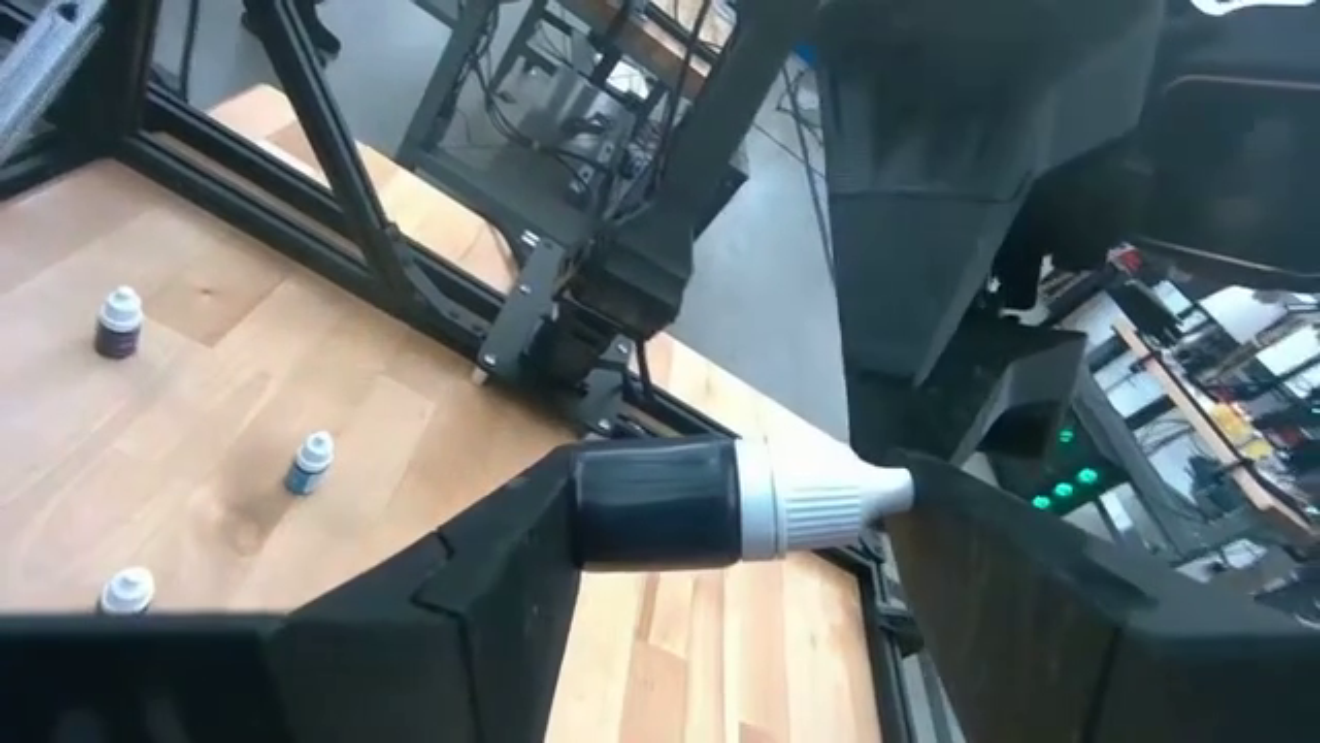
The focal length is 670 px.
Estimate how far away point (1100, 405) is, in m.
3.16
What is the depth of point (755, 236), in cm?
342.1
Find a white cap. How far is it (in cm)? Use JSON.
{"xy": [813, 492], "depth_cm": 9.2}
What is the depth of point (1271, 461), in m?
2.63
